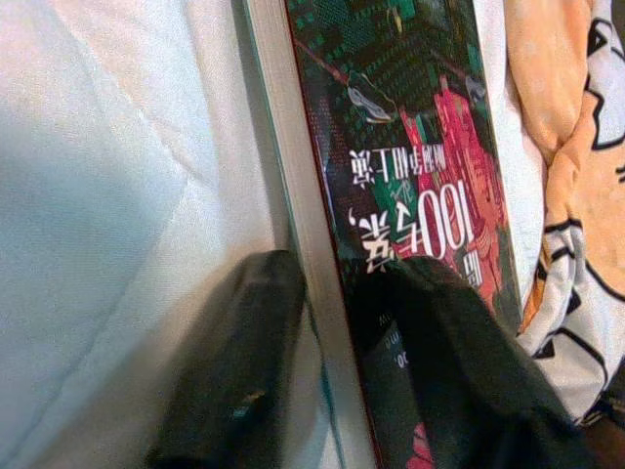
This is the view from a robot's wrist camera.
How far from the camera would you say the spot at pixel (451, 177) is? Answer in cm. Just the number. 14.4
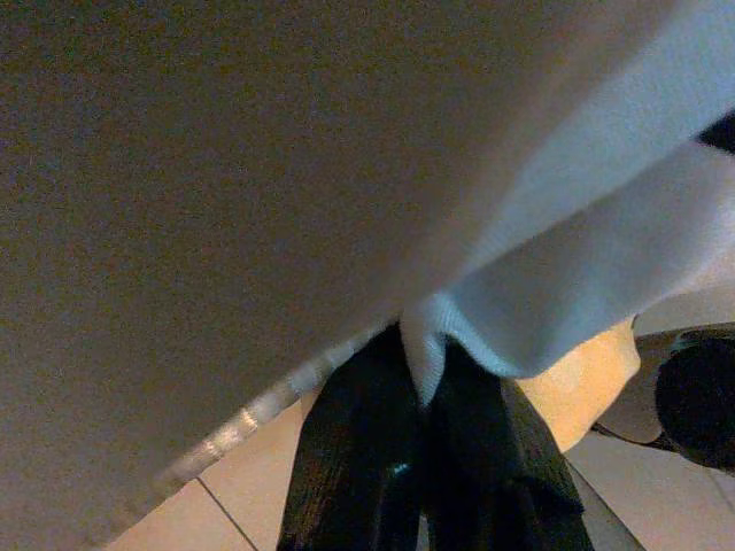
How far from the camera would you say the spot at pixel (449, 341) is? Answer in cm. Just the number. 7.4
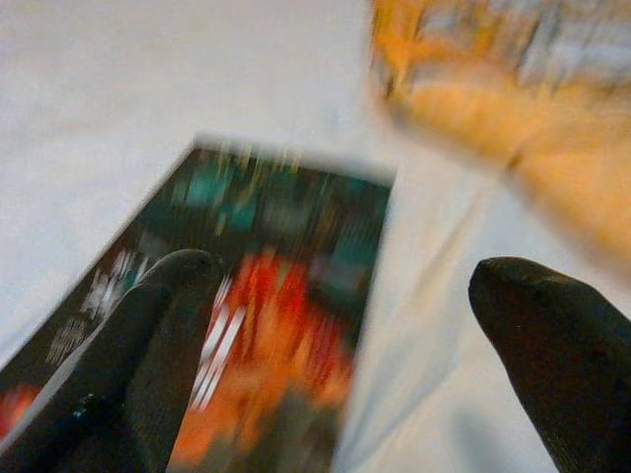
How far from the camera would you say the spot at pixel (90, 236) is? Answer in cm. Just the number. 21.4
